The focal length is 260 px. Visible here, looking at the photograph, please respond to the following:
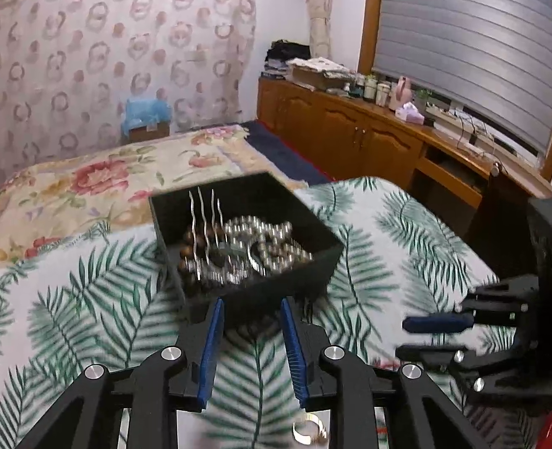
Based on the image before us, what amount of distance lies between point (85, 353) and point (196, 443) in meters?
0.110

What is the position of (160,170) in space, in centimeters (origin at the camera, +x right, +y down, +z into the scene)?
(-45.8, -22.3, 95.2)

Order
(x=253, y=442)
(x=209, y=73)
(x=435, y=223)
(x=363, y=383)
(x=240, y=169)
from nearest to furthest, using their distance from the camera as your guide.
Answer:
1. (x=363, y=383)
2. (x=253, y=442)
3. (x=435, y=223)
4. (x=240, y=169)
5. (x=209, y=73)

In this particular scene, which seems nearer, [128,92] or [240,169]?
[240,169]

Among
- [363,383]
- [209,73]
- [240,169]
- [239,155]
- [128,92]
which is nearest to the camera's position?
[363,383]

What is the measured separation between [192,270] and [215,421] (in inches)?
4.45

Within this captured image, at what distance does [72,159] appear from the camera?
962 mm

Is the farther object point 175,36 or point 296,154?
point 175,36

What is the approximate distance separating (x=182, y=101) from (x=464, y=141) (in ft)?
6.388

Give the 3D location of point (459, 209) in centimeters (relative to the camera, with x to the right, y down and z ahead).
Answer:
(106.0, -10.2, 121.5)

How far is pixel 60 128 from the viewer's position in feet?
4.166

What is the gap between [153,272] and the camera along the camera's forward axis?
218 mm

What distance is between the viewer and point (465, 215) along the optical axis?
3.826 feet

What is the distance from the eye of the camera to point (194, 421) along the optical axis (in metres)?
0.126

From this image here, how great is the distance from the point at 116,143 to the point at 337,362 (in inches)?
81.76

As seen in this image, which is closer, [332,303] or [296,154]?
[332,303]

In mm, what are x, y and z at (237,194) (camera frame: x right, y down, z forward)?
(-39, -31, 266)

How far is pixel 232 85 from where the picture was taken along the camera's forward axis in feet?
6.160

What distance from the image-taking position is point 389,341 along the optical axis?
0.192 m

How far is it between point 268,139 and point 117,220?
0.849m

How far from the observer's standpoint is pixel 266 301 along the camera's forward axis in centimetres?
18.1

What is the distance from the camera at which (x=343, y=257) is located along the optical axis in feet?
0.873

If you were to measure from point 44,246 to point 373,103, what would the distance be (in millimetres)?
1854
